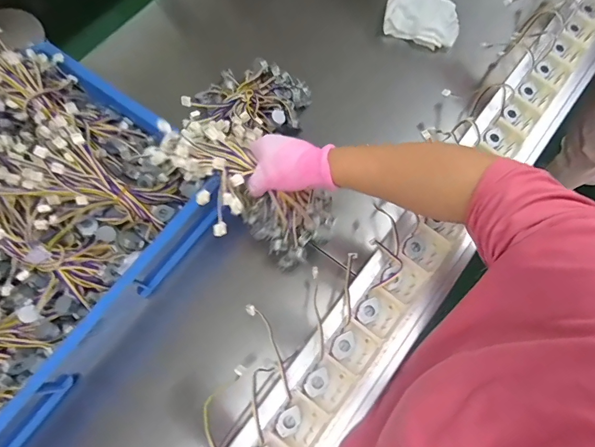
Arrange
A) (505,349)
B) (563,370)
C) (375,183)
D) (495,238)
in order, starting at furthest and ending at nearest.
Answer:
(375,183) > (495,238) > (505,349) > (563,370)

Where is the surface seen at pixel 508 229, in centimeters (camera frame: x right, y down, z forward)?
(17.1, 0.5, 28.2)

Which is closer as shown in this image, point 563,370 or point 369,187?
point 563,370

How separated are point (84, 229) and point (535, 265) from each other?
545 mm

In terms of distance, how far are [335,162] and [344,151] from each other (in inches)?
0.62

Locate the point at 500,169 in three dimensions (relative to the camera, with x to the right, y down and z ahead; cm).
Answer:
(19.6, -5.1, 34.0)

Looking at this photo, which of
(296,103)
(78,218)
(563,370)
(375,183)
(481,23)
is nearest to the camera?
(563,370)

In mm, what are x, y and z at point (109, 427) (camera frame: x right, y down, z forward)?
(-302, 331, 596)

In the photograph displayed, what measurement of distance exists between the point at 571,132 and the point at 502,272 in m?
1.034

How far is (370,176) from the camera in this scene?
1.361ft

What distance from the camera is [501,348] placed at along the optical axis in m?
0.237

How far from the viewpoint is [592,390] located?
174 millimetres

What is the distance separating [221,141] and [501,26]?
3.247 feet

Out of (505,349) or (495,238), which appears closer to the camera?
(505,349)

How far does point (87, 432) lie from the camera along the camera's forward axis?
58.4 centimetres

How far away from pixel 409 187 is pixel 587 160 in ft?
3.261

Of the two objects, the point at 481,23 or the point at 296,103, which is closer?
the point at 296,103

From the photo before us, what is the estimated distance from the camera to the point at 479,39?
1.096 metres

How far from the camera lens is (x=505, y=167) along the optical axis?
0.339 metres

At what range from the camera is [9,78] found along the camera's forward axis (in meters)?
0.536

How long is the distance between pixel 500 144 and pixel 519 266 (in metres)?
0.290

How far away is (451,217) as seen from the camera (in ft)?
1.288

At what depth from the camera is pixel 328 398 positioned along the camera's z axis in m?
0.392
